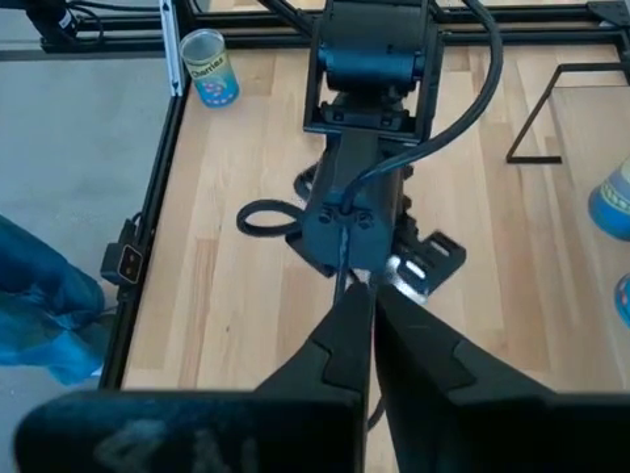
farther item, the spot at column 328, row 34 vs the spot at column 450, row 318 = The spot at column 450, row 318
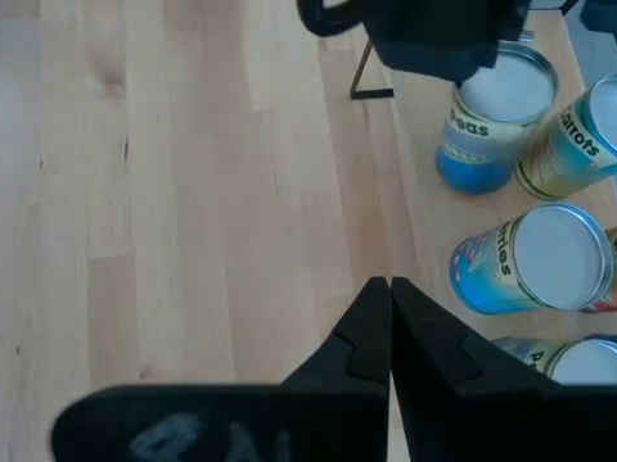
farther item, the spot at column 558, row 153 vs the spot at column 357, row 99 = The spot at column 357, row 99
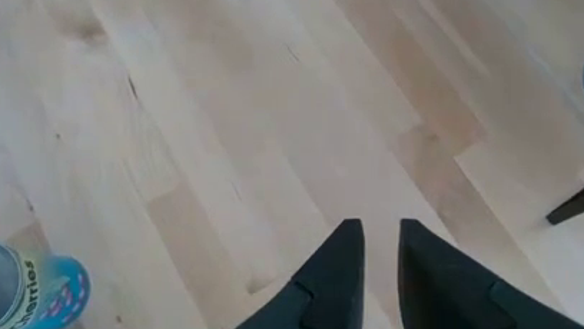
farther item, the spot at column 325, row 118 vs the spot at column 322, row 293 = The spot at column 325, row 118
